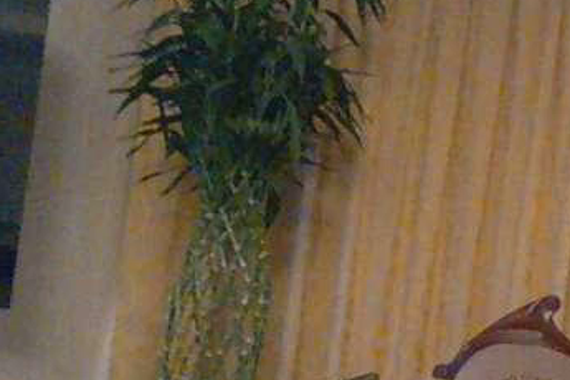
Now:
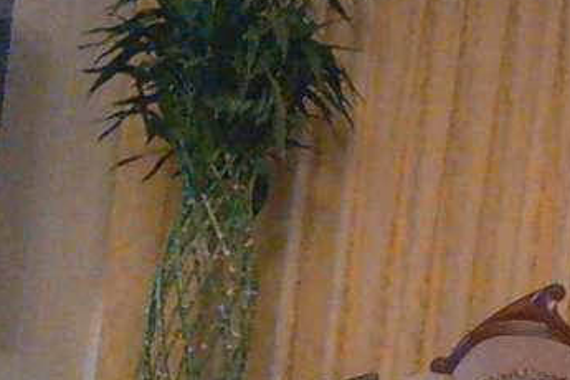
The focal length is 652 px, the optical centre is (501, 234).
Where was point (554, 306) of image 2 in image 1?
[550, 316]
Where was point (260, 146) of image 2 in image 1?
[274, 163]
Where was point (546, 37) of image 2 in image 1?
[543, 61]
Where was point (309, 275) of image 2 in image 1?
[315, 285]
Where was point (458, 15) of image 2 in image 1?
[460, 40]
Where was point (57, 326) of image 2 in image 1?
[72, 332]
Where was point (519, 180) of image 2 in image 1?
[517, 197]
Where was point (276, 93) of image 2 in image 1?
[291, 113]
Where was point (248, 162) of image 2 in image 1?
[263, 178]
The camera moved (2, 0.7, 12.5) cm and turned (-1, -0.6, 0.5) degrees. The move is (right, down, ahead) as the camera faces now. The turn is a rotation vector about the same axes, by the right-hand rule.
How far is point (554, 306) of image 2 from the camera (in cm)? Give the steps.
Match in image 1: (550, 316)
Lens distortion: small
Corrected for the turn = (550, 316) rotated by (1, 0.6, -0.5) degrees = (557, 304)
Disparity in x = 557 - 554 = 3 px, too small to triangulate
Depth by eye ≈ 194.3 cm
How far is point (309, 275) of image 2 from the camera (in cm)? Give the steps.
Match in image 1: (315, 285)
Lens distortion: small
Corrected for the turn = (315, 285) rotated by (1, 0.6, -0.5) degrees = (323, 275)
Disparity in x = 323 - 309 = 14 px
Pixels from centre = 323 - 501 = -178 px
Depth = (focal length * move right - pixels from centre * move ahead) / disparity = (652 * 2 - (-178) * 12.5) / 14 = (1304 - (-2225)) / 14 = 3529 / 14 = 252.1 cm
